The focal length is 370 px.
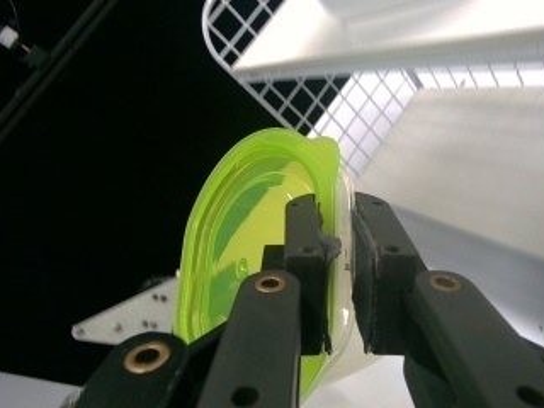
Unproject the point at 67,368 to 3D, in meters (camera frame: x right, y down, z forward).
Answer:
(-0.625, 0.504, 1.177)

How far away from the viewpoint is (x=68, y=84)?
99.1 cm

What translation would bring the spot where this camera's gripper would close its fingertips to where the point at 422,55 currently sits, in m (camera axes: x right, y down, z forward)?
(0.043, -0.069, 0.034)

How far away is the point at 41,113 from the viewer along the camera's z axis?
986 mm

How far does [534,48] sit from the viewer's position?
0.11 m

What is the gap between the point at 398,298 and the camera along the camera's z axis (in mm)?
77

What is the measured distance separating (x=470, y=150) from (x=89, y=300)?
1148 millimetres

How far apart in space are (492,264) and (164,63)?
1019 mm

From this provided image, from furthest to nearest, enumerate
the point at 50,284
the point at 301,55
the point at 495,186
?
the point at 50,284 → the point at 495,186 → the point at 301,55

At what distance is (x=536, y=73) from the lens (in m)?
0.33

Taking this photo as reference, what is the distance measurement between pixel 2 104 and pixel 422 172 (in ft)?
3.38

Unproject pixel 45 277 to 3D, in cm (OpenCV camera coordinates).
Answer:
(-63.9, 21.0, 109.2)

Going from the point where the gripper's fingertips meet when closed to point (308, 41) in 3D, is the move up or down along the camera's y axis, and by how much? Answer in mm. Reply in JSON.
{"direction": "up", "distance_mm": 110}

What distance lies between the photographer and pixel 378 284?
0.08 meters

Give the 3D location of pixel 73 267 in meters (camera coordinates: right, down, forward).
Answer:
(-0.570, 0.185, 1.112)

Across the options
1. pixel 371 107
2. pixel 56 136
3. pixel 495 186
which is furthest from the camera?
pixel 56 136

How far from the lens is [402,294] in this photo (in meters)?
0.08

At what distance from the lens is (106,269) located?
1.15m

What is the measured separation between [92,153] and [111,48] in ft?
0.94

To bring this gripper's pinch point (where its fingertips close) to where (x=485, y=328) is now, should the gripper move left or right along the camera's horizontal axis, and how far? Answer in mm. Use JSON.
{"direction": "right", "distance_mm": 16}

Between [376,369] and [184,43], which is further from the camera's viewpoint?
[184,43]

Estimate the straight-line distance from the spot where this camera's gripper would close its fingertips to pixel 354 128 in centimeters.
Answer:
42.2

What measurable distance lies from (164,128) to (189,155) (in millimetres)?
108

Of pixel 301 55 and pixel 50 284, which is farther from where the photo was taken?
pixel 50 284

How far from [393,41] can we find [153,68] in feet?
3.36

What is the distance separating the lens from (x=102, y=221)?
1109 mm

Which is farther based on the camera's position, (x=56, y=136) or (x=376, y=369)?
(x=56, y=136)
